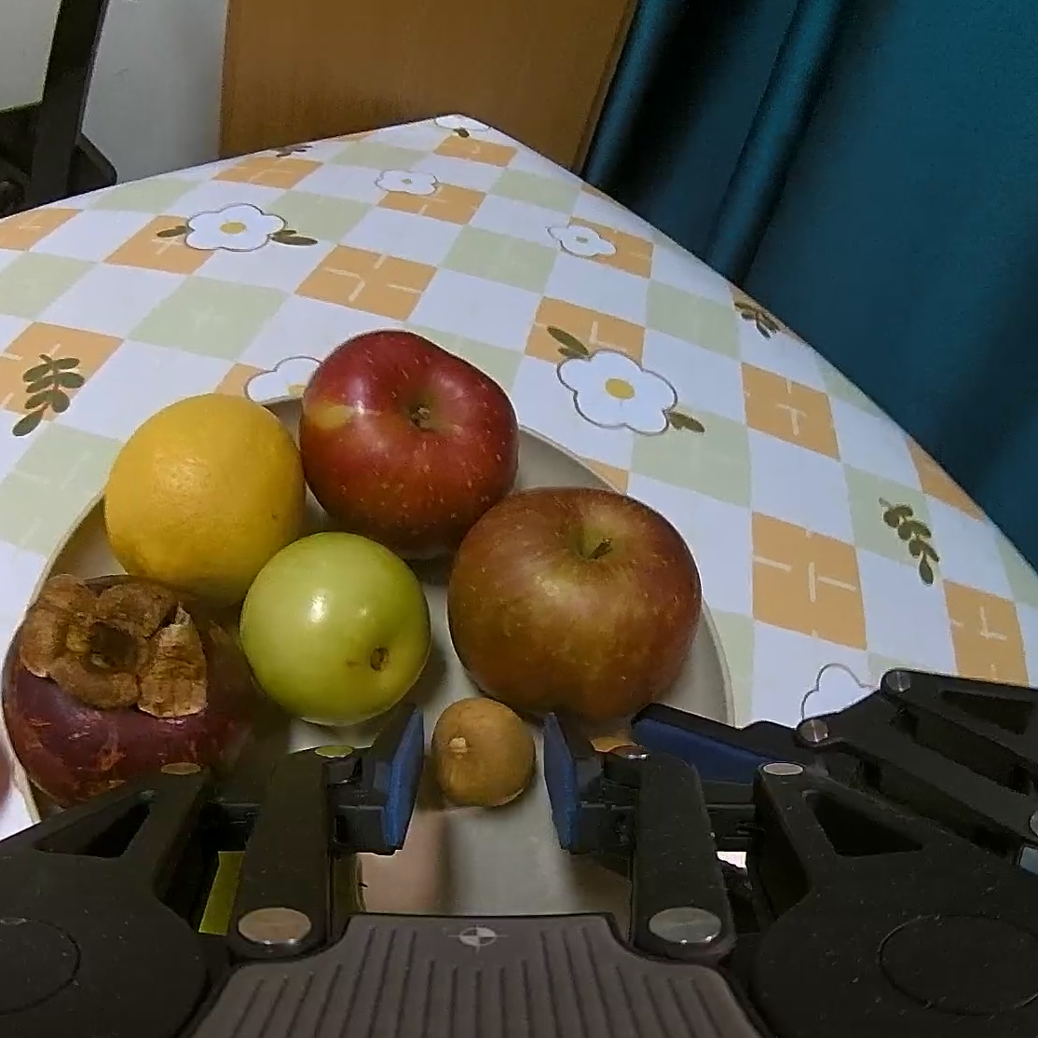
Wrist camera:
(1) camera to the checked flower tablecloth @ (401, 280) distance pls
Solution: Estimated at 0.315 m.
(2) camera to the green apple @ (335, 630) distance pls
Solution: Estimated at 0.152 m.
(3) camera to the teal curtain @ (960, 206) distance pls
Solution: Estimated at 0.286 m.
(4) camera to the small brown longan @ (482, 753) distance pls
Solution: Estimated at 0.159 m.
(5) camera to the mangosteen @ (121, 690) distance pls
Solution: Estimated at 0.117 m.
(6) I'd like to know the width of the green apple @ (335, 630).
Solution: 0.045 m or so.
